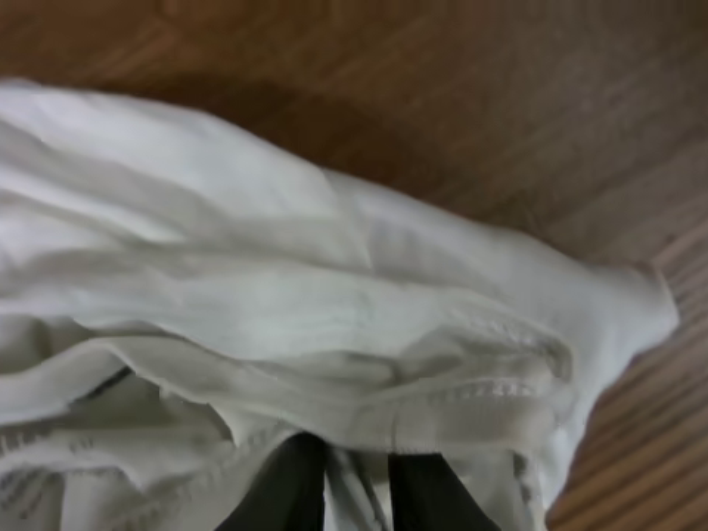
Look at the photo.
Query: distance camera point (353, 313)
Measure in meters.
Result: around 0.122 m
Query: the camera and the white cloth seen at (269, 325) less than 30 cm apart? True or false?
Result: true
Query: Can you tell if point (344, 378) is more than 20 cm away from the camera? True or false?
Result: false
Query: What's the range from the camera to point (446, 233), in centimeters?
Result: around 12.6 cm
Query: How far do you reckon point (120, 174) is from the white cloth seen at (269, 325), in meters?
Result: around 0.052 m
